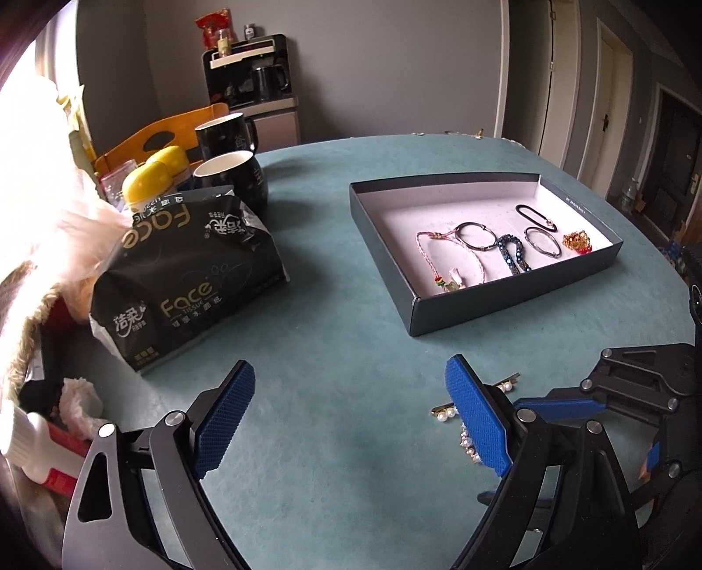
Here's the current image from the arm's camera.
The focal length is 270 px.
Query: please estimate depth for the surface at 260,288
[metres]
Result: about 0.203 meters
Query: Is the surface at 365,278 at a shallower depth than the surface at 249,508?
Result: no
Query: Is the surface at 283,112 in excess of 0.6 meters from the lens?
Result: yes
